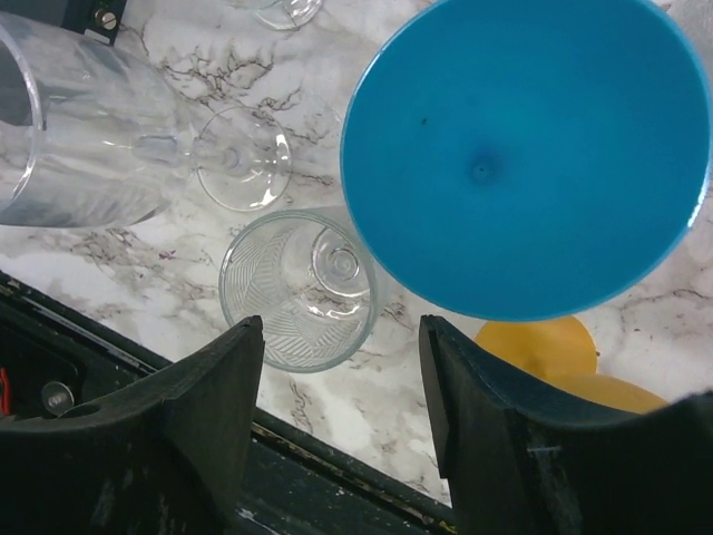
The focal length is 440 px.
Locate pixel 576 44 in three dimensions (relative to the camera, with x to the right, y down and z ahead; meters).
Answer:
(0.056, -0.059, 0.112)

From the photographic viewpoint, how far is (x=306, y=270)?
0.901 feet

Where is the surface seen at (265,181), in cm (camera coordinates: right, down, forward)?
(-6.2, -5.9, 29.0)

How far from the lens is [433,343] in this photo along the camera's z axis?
136mm

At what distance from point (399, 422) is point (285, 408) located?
8.3cm

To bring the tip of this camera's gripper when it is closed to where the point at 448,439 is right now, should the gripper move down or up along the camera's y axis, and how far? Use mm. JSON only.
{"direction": "down", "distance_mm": 28}

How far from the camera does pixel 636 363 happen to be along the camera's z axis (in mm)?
262

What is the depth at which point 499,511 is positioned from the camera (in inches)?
3.04

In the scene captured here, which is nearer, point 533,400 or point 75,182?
point 533,400

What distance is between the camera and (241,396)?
0.128m

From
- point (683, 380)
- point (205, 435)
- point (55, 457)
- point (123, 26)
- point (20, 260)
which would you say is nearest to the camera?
point (55, 457)

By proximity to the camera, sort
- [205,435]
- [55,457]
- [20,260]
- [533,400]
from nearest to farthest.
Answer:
[55,457] → [533,400] → [205,435] → [20,260]

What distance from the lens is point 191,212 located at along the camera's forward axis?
0.306 m

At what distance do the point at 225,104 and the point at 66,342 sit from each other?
231 millimetres

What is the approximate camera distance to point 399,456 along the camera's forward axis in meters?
0.304

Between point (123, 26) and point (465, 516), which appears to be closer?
point (465, 516)

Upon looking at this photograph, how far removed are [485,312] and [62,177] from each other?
128 millimetres

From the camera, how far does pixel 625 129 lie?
4.44 inches

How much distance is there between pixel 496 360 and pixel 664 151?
0.064 meters

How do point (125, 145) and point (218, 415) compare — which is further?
point (125, 145)

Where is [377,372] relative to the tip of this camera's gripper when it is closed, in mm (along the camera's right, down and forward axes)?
(17, 50, 148)

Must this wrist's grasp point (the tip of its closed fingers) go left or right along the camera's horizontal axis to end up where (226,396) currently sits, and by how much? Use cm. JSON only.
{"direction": "left", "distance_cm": 3.0}

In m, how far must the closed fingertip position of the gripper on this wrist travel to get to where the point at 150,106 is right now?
0.107

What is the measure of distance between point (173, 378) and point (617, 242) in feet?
0.368

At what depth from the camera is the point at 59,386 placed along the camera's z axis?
34.8 cm

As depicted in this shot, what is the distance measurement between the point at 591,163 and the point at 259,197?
0.215m

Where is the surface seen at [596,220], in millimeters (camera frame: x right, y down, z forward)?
(65, -14, 120)
